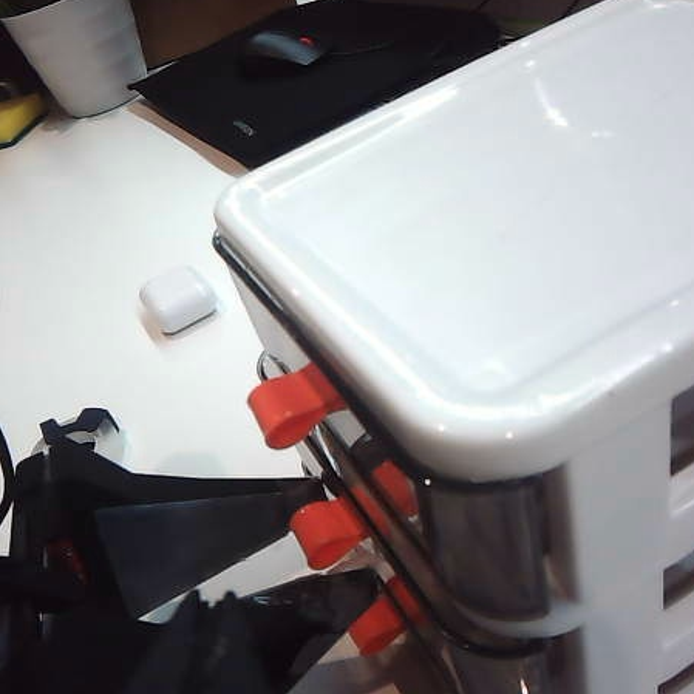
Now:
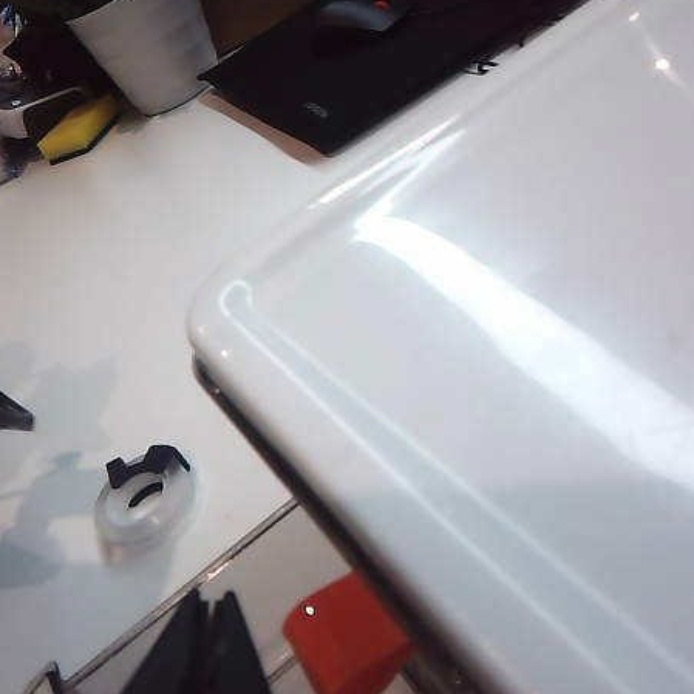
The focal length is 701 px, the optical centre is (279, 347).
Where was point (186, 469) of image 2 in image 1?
[116, 429]
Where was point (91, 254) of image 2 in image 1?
[17, 241]
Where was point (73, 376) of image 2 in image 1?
out of view
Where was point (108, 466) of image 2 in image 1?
[42, 425]
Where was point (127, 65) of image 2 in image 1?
[58, 67]
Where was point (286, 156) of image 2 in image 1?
[212, 167]
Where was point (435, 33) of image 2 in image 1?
[352, 71]
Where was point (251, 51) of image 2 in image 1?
[181, 68]
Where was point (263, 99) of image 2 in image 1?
[193, 113]
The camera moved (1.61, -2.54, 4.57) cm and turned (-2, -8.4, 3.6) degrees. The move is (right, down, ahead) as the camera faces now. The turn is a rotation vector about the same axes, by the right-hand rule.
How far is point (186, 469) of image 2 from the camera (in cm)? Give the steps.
Same point in image 1: (116, 429)
Lens distortion: small
With the camera's turn undone = (116, 429) rotated by (2, 8.4, -3.6) degrees = (226, 409)
Shift in y = 409 - 469 = -60 px
Pixels from centre = 409 - 347 = 62 px
Depth = (focal length × move down - pixels from centre × move ahead) / shift = (701 × (-2.54) - 62 × 4.57) / (-60) = (-1780.54 - 283.34) / (-60) = -2063.88 / (-60) = 34.4 cm
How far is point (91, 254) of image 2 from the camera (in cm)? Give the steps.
Same point in image 1: (17, 241)
Lens distortion: small
With the camera's turn undone = (17, 241) rotated by (2, 8.4, -3.6) degrees = (121, 234)
Shift in x = 121 - 91 = 30 px
Pixels from centre = 121 - 279 = -158 px
Depth = (focal length × move right - pixels from centre × move ahead) / shift = (701 × 1.61 - (-158) × 4.57) / 30 = (1128.61 - (-722.06)) / 30 = 1850.67 / 30 = 61.7 cm
